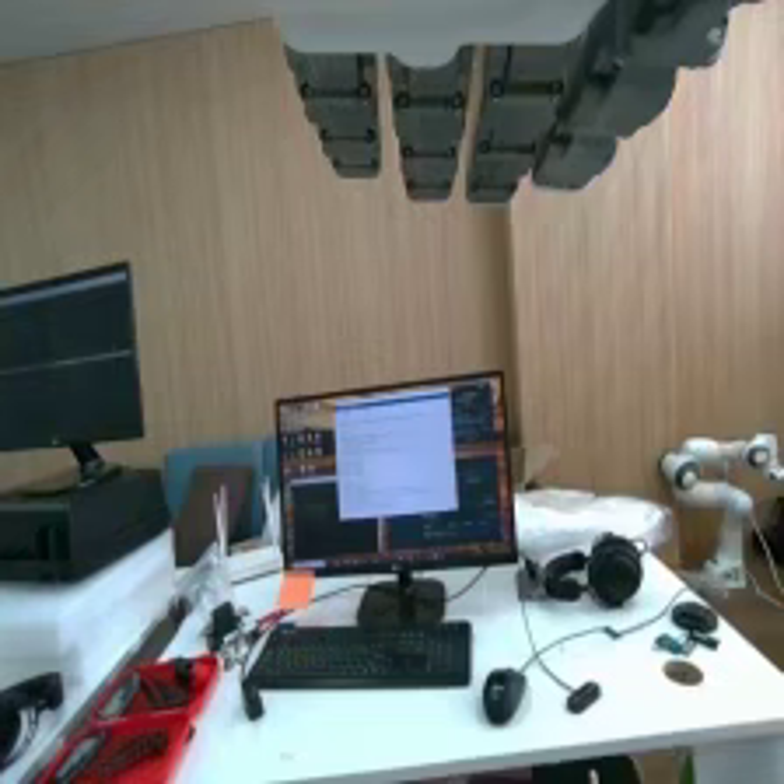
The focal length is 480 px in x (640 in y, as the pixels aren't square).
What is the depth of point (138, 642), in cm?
116.9
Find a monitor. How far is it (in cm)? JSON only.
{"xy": [411, 477], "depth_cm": 108.0}
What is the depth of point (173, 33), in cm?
256.6
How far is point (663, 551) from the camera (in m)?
2.563
